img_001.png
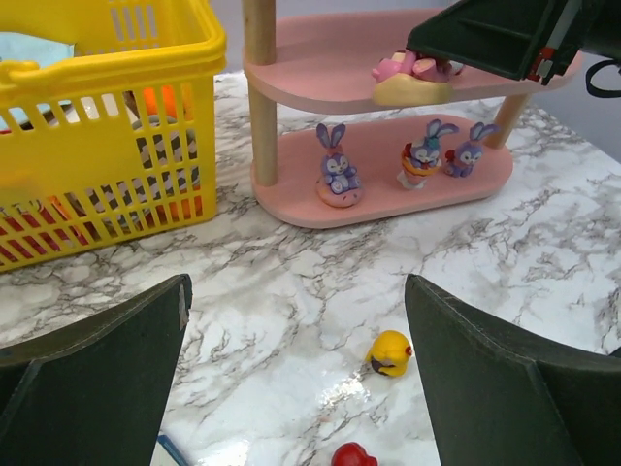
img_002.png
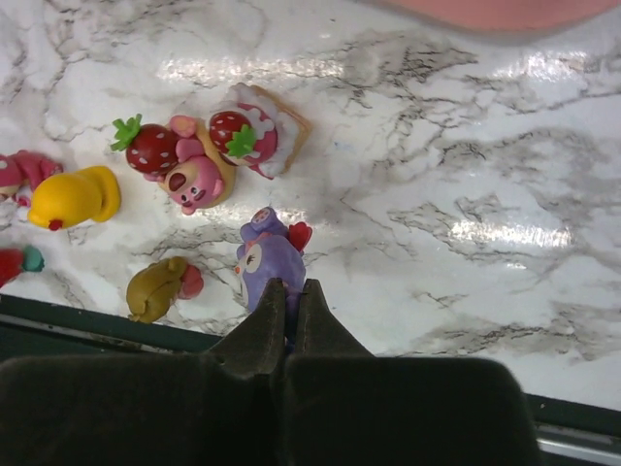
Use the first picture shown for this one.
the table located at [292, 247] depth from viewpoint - 48cm
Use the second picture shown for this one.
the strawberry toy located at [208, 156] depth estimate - 24cm
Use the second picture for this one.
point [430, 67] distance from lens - 21cm
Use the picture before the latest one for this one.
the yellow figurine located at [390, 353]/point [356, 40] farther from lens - point [356, 40]
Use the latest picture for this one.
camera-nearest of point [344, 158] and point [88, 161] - point [344, 158]
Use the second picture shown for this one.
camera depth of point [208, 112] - 25cm
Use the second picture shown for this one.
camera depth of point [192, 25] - 24cm
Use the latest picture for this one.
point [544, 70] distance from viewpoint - 20cm
